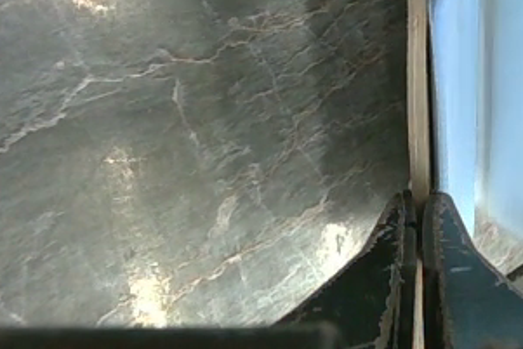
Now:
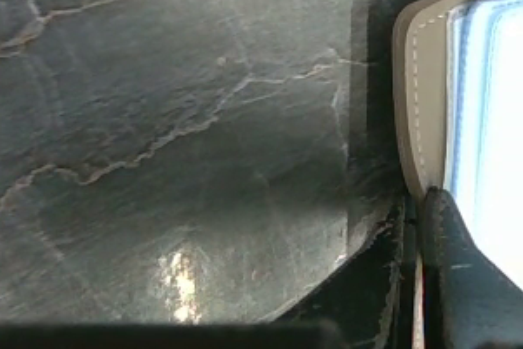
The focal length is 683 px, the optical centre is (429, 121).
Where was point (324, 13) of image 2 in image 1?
[149, 19]
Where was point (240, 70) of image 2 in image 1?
[79, 72]
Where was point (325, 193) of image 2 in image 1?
[182, 178]
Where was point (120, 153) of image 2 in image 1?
out of view
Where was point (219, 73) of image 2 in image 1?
[60, 76]
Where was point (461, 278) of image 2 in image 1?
on the gripper
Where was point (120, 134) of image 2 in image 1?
out of view
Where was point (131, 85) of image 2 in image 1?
out of view
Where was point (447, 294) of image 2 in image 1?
on the gripper
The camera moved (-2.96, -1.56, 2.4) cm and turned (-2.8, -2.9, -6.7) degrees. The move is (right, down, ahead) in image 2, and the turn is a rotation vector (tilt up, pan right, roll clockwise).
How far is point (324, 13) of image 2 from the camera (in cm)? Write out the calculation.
Same point in image 1: (149, 19)
Lens distortion: small
With the camera's turn undone = (149, 19) rotated by (2.8, 2.9, 6.7) degrees = (202, -43)
Disparity in x = 202 − 324 = -122 px
Pixels from centre = 202 − 429 = -227 px
Depth = (focal length × move right − pixels from centre × move ahead) / disparity = (683 × (-2.96) − (-227) × 2.4) / (-122) = (-2021.68 − (-544.8)) / (-122) = -1476.88 / (-122) = 12.1 cm
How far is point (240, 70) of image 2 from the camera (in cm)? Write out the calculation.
Same point in image 1: (79, 72)
Lens distortion: small
With the camera's turn undone = (79, 72) rotated by (2.8, 2.9, 6.7) degrees = (129, 2)
Disparity in x = 129 − 240 = -111 px
Pixels from centre = 129 − 429 = -300 px
Depth = (focal length × move right − pixels from centre × move ahead) / disparity = (683 × (-2.96) − (-300) × 2.4) / (-111) = (-2021.68 − (-720)) / (-111) = -1301.68 / (-111) = 11.7 cm
